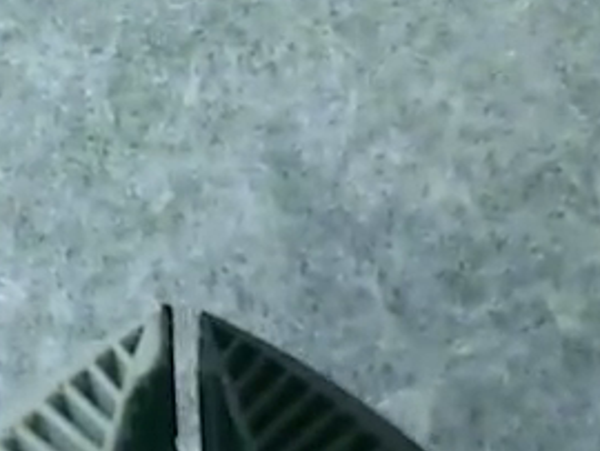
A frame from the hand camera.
The range from the camera to the spot at pixel (x=21, y=161) is 0.181 meters.
The spot at pixel (x=507, y=205) appears at a camera distance of 0.173 meters.
In the real scene, the spot at pixel (x=507, y=205) and the spot at pixel (x=481, y=312) are separated by 0.019 meters, point to point.
Measured from the camera, the spot at pixel (x=165, y=152) is 0.179 meters away.
In this image, the depth of the spot at pixel (x=596, y=445) is roughly 0.167 meters.
The camera sees the spot at pixel (x=481, y=312) at a depth of 0.171 meters.
The distance of the spot at pixel (x=503, y=132) from the spot at pixel (x=596, y=445) is about 0.055 meters.
